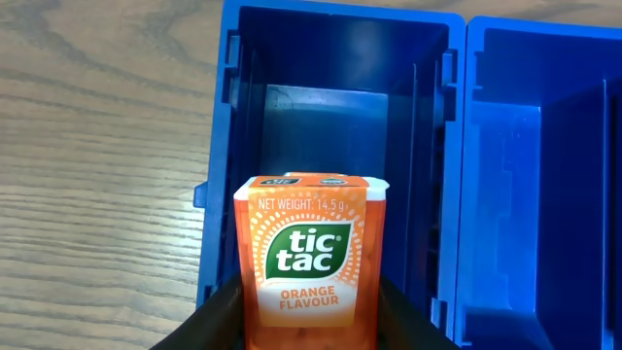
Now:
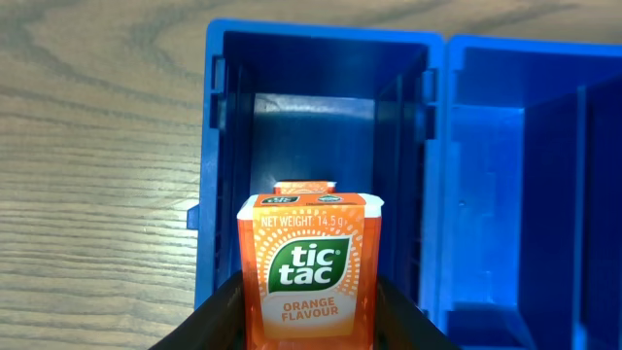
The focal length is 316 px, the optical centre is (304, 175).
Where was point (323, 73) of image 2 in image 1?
[337, 60]
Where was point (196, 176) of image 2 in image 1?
[204, 166]
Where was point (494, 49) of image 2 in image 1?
[517, 32]
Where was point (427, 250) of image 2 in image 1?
[445, 237]
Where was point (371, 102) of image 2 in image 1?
[385, 96]
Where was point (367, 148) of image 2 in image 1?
[380, 142]
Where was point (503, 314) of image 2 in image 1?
[523, 320]
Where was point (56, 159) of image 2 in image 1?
[64, 145]
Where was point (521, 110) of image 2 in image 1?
[539, 109]
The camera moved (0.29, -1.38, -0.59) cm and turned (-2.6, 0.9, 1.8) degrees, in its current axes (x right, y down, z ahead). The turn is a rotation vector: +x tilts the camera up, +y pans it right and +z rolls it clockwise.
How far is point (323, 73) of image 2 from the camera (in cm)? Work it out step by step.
Same point in image 1: (337, 60)
Lens distortion: small
Without the rotation = (337, 60) rotated by (2.6, -0.9, -1.8) degrees = (329, 43)
Disparity in y = 43 - 73 = -30 px
Pixels from centre = 43 - 175 = -132 px
Depth = (focal length × move down - pixels from centre × move ahead) / disparity = (316 × (-1.38) - (-132) × (-0.59)) / (-30) = (-436.08 - 77.88) / (-30) = -513.96 / (-30) = 17.1 cm
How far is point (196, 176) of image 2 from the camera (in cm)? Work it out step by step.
Same point in image 1: (204, 166)
Lens distortion: small
Without the rotation = (204, 166) rotated by (2.6, -0.9, -1.8) degrees = (198, 155)
Disparity in y = 155 - 176 = -21 px
Pixels from centre = 155 - 175 = -20 px
Depth = (focal length × move down - pixels from centre × move ahead) / disparity = (316 × (-1.38) - (-20) × (-0.59)) / (-21) = (-436.08 - 11.8) / (-21) = -447.88 / (-21) = 21.3 cm
